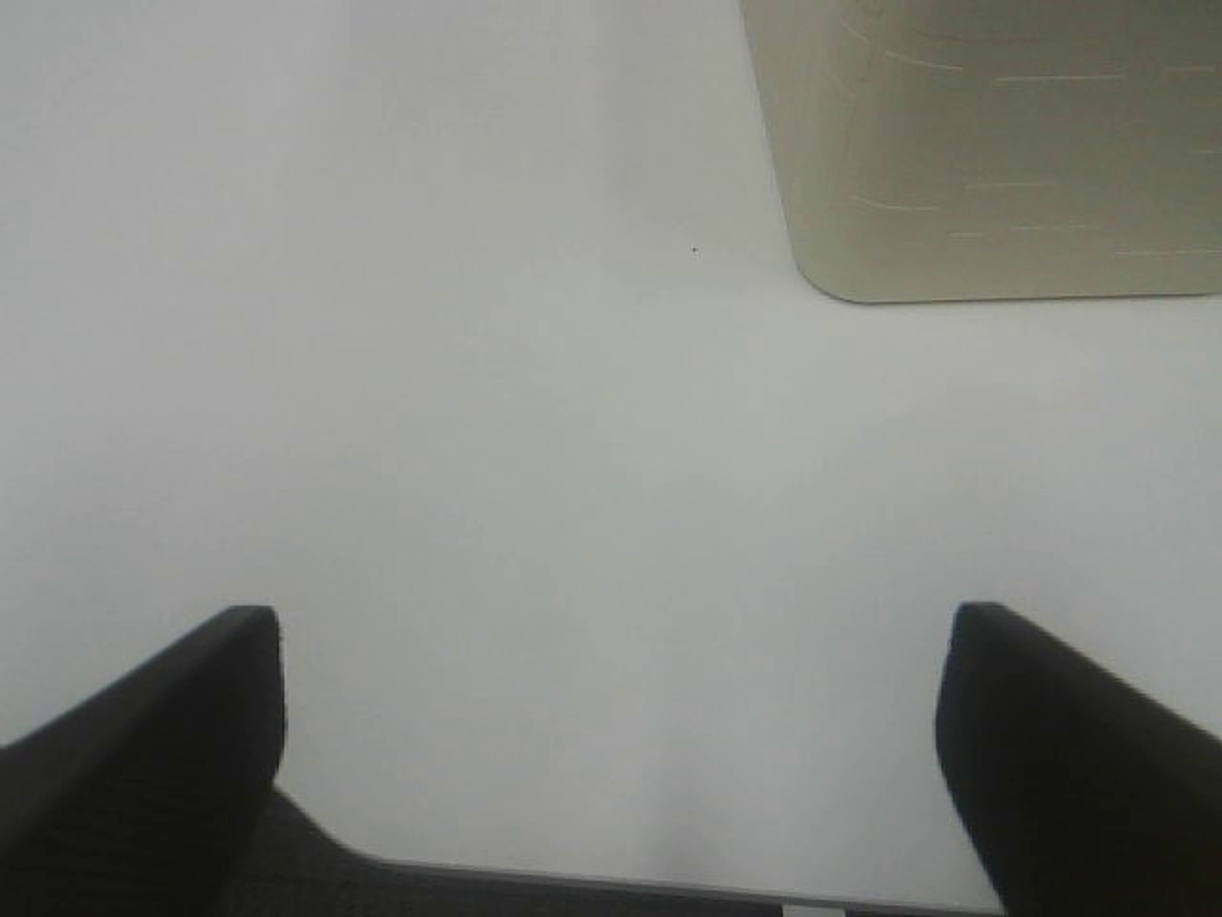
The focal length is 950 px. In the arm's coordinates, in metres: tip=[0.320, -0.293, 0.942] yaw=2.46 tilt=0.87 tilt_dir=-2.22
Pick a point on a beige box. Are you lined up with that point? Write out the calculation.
Beige box: at (993, 155)
Going straight down, the gripper lands at: (615, 847)
Offset right in the picture: about 0.139 m
Offset up in the picture: about 0.225 m
Picture right, in the arm's axes = (cos(yaw), sin(yaw)) = (cos(2.46), sin(2.46)) = (-0.777, 0.630)
Picture up, in the arm's axes = (-sin(yaw), cos(yaw)) = (-0.630, -0.777)
Move = offset right * picture right + offset up * picture up = 0.139 * (-0.777, 0.630) + 0.225 * (-0.630, -0.777) = (-0.250, -0.087) m
Target = tip + move = (0.320, -0.293) + (-0.250, -0.087) = (0.070, -0.380) m
Distance to move = sqrt((-0.250)^2 + (-0.087)^2) = 0.265 m
Lined up (within 0.02 m)? 0.265 >= 0.02, so no
